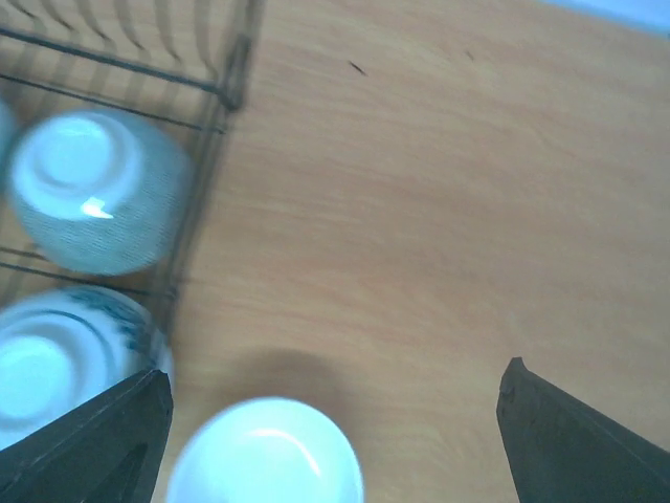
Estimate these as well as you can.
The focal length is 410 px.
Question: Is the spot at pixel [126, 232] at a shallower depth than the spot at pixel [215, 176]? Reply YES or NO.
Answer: YES

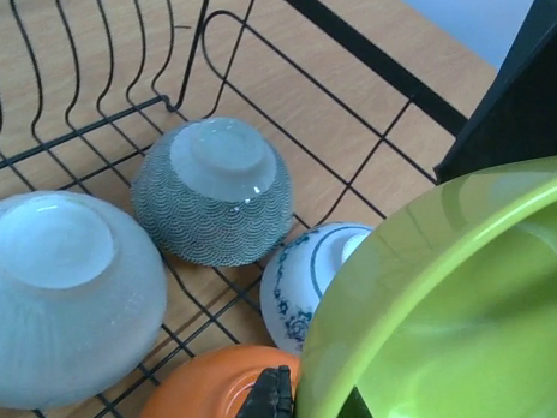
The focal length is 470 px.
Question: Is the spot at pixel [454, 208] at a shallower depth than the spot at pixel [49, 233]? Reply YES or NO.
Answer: YES

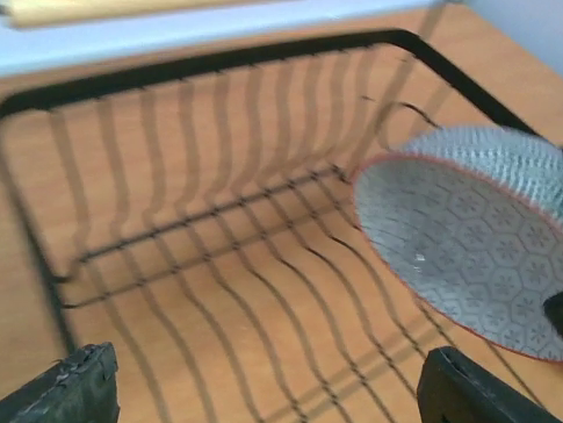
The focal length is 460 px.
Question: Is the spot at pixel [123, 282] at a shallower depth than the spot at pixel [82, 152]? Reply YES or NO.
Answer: YES

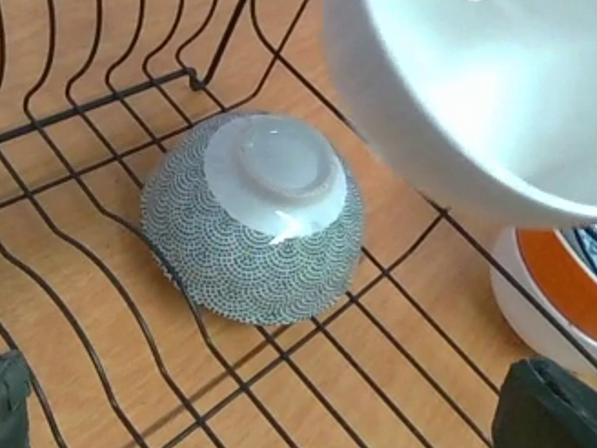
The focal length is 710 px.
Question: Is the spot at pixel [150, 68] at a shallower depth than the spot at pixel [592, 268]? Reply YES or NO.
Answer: NO

